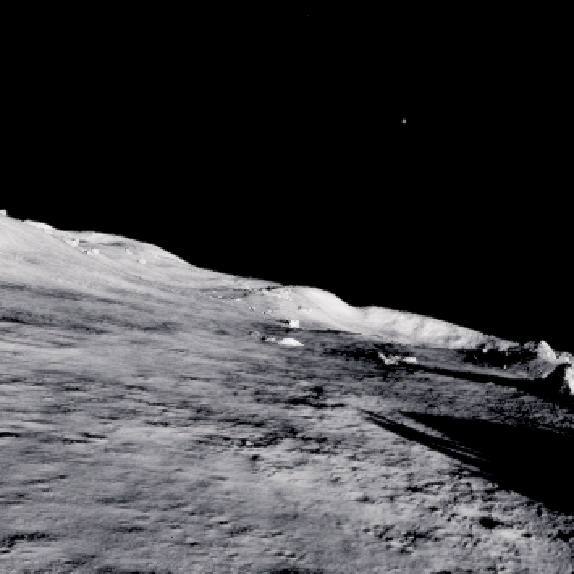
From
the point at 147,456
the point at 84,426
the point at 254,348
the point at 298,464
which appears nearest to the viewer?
the point at 147,456

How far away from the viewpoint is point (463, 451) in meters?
30.6

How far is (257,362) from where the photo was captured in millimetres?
48507

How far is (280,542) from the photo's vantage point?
14.1 m

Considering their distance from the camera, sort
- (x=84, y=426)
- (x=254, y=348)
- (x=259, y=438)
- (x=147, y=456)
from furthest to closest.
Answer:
(x=254, y=348)
(x=259, y=438)
(x=84, y=426)
(x=147, y=456)

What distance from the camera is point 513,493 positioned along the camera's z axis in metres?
24.4

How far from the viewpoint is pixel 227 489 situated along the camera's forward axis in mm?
16704

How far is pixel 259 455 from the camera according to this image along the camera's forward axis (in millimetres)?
21068

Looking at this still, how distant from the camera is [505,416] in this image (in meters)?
43.6

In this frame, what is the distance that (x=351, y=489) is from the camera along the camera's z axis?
20.0 meters

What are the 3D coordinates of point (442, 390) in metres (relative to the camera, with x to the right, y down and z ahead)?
(15.70, 10.53, 52.86)

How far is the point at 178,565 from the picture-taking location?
460 inches

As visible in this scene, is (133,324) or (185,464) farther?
(133,324)

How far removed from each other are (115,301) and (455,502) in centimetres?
5978

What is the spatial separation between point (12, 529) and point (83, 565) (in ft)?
6.21

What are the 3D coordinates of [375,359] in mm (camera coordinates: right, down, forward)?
(12152, 10021, 71174)

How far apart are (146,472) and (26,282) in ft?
184

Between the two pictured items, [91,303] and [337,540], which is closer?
[337,540]

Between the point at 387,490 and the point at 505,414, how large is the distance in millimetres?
27657

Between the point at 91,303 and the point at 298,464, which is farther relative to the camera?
the point at 91,303

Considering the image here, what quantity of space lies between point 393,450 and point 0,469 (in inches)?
769

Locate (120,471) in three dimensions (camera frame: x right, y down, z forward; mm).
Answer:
(-5037, 5592, 15813)

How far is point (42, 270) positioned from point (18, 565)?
75.8 metres
